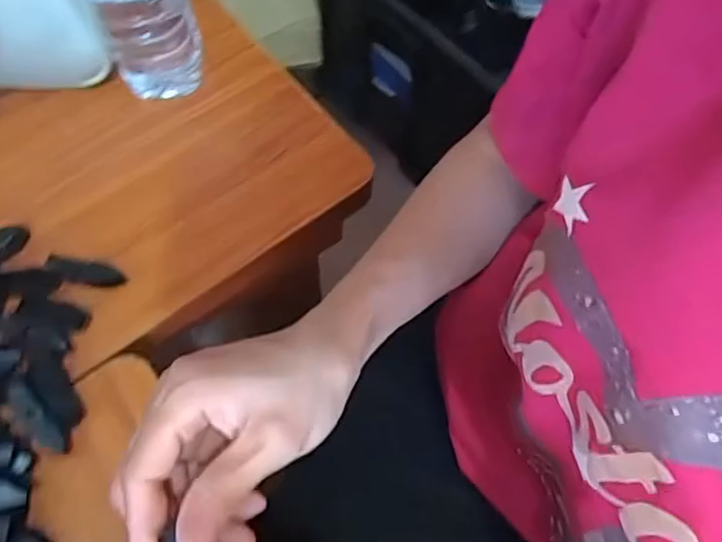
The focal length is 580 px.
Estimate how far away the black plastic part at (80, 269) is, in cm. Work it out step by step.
Edges: (44, 266), (127, 279)
Real size ≈ 5.6 cm
Size in the image = √((127 - 44)² + (279 - 266)²) = 84 px
Depth = focal length × real size / size in the image = 580 × 5.6 / 84 = 38.7 cm
